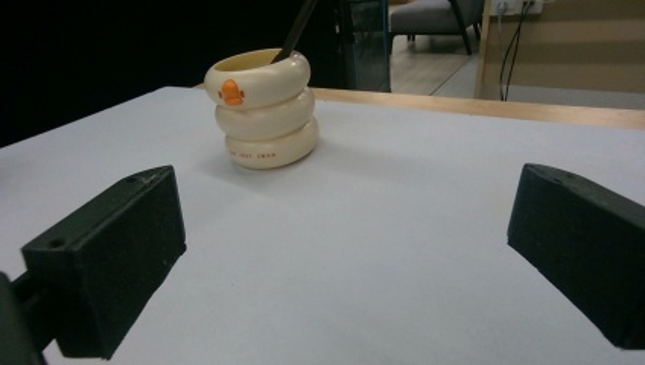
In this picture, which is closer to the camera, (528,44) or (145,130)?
(145,130)

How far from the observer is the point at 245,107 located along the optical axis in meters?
0.30

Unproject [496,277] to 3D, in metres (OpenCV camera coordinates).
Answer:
(0.103, 0.056, 0.194)

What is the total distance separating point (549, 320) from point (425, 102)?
36.7 cm

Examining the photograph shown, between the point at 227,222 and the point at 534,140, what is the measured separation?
0.962 feet

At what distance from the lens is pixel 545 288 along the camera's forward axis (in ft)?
0.60

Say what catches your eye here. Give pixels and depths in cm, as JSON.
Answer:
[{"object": "cup", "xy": [262, 108], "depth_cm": 30.2}]

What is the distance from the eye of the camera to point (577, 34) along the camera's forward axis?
115.3 cm

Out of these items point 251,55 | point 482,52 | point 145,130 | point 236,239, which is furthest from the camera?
point 482,52

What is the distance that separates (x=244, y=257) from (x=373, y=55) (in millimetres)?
1888

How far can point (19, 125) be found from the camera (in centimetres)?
101.7

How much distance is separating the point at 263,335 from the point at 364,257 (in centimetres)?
8.0

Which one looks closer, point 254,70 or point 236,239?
point 236,239

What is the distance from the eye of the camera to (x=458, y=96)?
223.8 centimetres

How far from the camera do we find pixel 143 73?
126.8 cm

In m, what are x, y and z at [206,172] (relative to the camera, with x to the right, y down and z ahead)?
(-0.124, -0.010, 0.352)

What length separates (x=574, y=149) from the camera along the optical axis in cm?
29.1

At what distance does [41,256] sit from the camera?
0.06 meters
